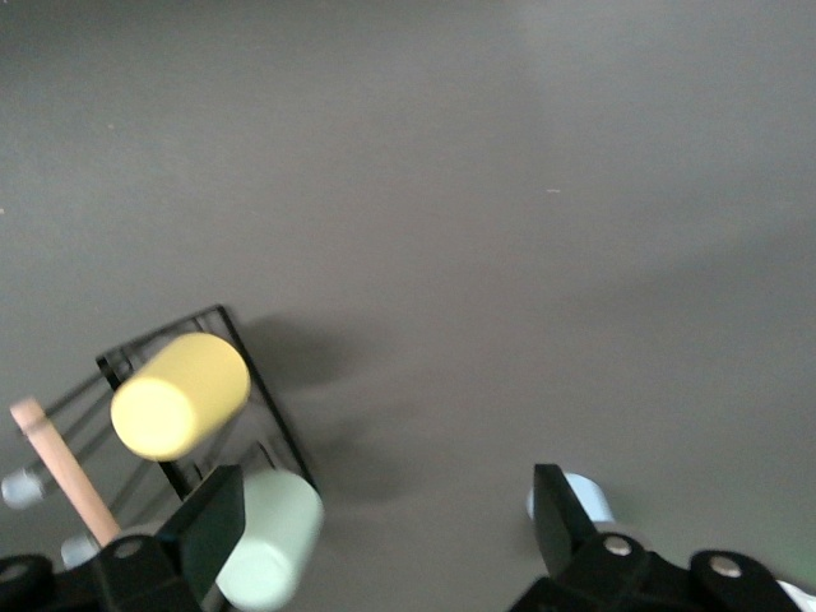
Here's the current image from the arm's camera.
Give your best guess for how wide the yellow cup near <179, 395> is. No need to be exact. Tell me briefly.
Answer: Looks like 67 mm.
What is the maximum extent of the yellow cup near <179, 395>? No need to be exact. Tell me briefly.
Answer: Probably 103 mm.
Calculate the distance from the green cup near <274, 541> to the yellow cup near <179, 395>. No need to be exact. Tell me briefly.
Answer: Around 131 mm.
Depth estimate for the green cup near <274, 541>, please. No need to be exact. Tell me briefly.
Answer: Maybe 363 mm.
